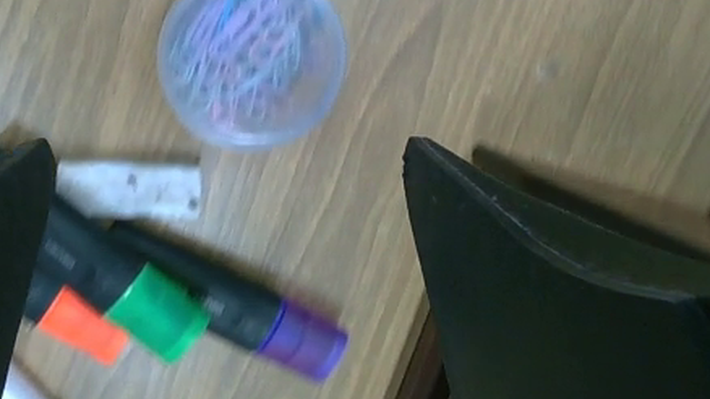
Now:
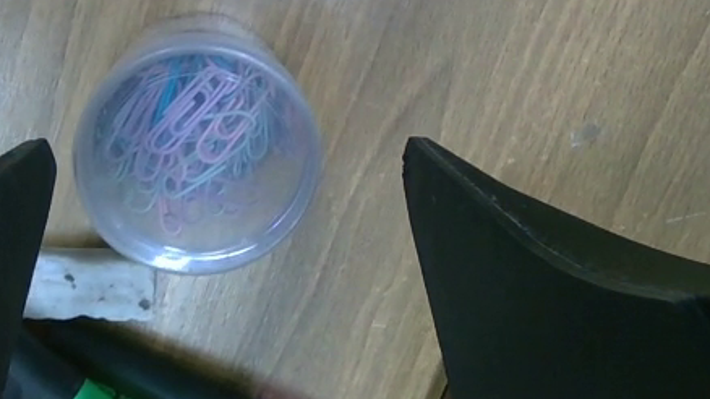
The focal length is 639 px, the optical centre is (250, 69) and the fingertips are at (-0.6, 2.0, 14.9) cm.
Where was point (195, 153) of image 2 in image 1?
[246, 61]
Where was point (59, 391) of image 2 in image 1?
[125, 270]
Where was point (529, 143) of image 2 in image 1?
[503, 76]
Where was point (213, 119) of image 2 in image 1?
[260, 35]
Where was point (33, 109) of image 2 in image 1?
[103, 39]
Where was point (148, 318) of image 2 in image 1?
[194, 217]
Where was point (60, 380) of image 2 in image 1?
[126, 260]
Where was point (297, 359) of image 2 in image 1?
[316, 259]
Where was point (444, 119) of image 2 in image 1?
[436, 53]
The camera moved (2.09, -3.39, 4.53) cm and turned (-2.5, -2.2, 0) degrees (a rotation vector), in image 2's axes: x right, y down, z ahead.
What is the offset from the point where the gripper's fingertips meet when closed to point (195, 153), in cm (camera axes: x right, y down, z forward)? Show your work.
In image 1: (246, 61)
Lens distortion: small
Corrected for the turn = (246, 61) rotated by (2.5, 2.2, 0) degrees = (271, 33)
Parallax in y = 33 - 153 = -120 px
Pixels from centre = 33 - 69 = -36 px
Depth = (focal length · move down - pixels from centre · move ahead) / parallax = (639 · (-3.39) - (-36) · 4.53) / (-120) = (-2166.21 - (-163.08)) / (-120) = -2003.13 / (-120) = 16.7 cm
Right of the camera = (x - centre x) · depth / focal length = (195 - 250) · 16.7 / 639 = -1.4 cm
Down from the camera = (y - centre y) · depth / focal length = (153 - 69) · 16.7 / 639 = 2.2 cm
Offset = (right, down, depth) - fingertips = (-1.4, 2.2, 16.7) - (-0.6, 2.0, 14.9) = (-0.8, 0.2, 1.8) cm
Between the fingers? maybe
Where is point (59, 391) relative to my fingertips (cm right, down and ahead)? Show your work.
In image 1: (125, 270)
Lens distortion: small
Corrected for the turn = (125, 270) rotated by (2.5, 2.2, 0) degrees = (152, 239)
Parallax in y = 239 - 391 = -152 px
Pixels from centre = 239 - 69 = 170 px
Depth = (focal length · move down - pixels from centre · move ahead) / parallax = (639 · (-3.39) - 170 · 4.53) / (-152) = (-2166.21 - 770.1) / (-152) = -2936.31 / (-152) = 19.3 cm
Right of the camera ≈ -5.9 cm
Down from the camera ≈ 9.8 cm
Offset = (right, down, depth) - fingertips = (-5.9, 9.8, 19.3) - (-0.6, 2.0, 14.9) = (-5.3, 7.8, 4.4) cm
Between the fingers? no
